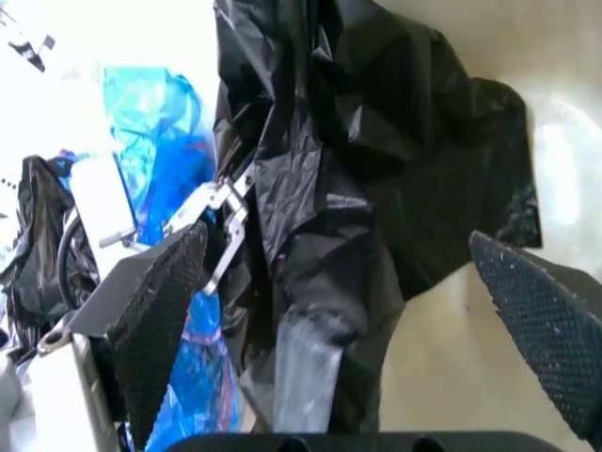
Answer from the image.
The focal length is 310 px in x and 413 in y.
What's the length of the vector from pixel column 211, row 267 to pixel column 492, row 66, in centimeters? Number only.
40.1
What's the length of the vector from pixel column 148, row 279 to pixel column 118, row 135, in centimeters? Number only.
60.8
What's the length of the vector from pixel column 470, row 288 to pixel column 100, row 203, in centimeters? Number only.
45.4
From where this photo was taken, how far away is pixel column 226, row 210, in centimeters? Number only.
21.2
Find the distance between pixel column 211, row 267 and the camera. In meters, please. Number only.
0.206
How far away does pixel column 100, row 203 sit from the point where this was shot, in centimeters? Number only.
19.6
